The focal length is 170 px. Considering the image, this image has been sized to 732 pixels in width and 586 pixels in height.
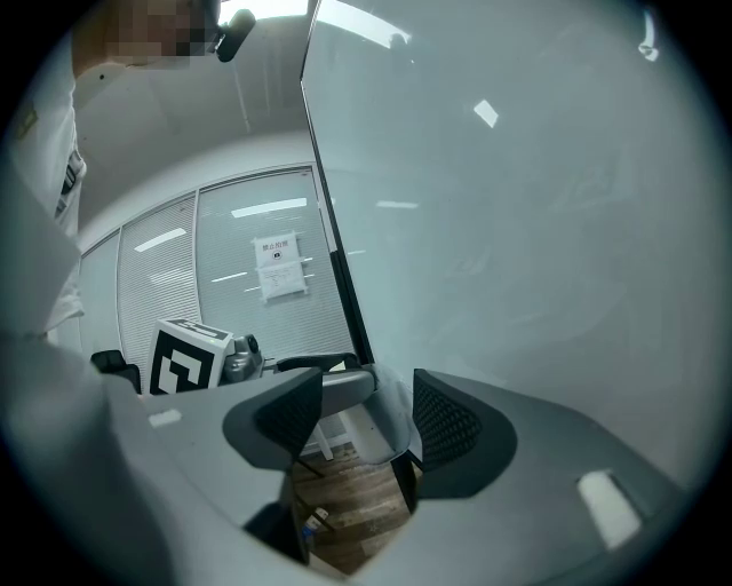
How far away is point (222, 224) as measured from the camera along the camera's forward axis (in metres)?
1.07

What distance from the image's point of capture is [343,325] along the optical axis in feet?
4.08

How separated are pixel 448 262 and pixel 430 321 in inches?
1.74

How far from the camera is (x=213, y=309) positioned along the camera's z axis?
3.297 ft

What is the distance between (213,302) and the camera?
100.9 cm

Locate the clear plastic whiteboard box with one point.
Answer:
(383, 418)

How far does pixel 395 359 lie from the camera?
17.7 cm

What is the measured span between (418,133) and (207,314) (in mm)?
1512

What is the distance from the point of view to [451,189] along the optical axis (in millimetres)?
74

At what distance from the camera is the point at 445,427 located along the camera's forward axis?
0.06 m

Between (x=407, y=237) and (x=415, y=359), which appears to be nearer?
(x=407, y=237)

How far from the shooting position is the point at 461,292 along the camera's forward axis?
0.281 feet

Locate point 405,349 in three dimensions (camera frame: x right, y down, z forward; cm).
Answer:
(3.6, 5.4, 15.3)

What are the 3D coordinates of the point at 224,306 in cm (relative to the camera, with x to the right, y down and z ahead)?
(-100.9, 11.0, 103.0)

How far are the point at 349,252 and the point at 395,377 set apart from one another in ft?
0.53

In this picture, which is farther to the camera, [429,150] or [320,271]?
[320,271]

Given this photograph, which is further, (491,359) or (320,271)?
(320,271)

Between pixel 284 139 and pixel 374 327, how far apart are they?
6.542 feet
